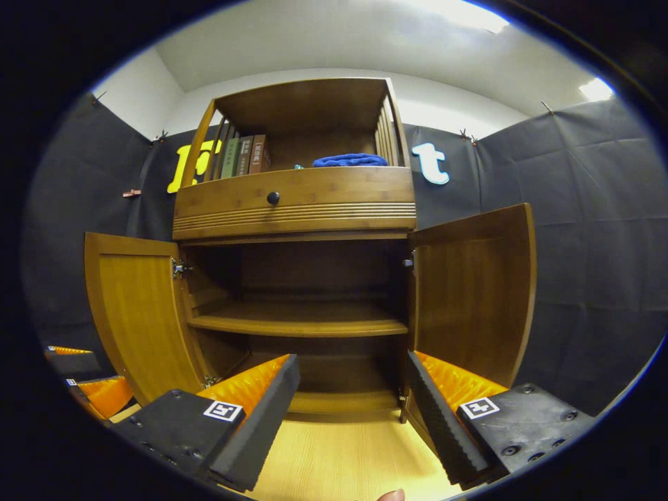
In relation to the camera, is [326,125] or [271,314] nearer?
[271,314]

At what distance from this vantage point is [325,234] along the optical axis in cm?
43.8

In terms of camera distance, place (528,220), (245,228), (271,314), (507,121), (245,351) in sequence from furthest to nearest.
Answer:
(507,121) → (245,351) → (271,314) → (245,228) → (528,220)

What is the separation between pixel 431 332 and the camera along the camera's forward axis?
1.162 ft

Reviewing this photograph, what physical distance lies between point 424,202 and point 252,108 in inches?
36.87

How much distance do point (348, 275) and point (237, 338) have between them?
516 mm

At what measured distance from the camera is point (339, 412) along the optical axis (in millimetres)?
503

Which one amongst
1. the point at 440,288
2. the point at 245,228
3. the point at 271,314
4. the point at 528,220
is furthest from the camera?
the point at 271,314

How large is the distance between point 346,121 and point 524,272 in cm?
89.0

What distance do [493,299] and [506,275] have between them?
3.9 cm

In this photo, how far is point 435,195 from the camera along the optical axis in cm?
106.2

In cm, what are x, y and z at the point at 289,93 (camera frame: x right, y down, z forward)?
(-16.5, -60.4, 57.2)

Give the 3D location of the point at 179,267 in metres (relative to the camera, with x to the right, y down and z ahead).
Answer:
(-0.381, 0.044, 0.455)

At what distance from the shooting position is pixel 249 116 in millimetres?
676

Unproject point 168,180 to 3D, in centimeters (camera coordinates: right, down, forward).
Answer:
(-86.0, -40.9, 86.3)

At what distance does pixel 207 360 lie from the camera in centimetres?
50.7

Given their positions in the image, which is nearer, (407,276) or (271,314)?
(407,276)

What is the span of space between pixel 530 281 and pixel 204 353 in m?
0.731

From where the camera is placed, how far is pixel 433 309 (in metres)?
0.354

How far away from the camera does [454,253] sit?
287 millimetres

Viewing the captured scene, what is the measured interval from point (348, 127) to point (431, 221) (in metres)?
0.657

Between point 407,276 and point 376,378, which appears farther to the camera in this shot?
point 376,378

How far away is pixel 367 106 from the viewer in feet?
2.176
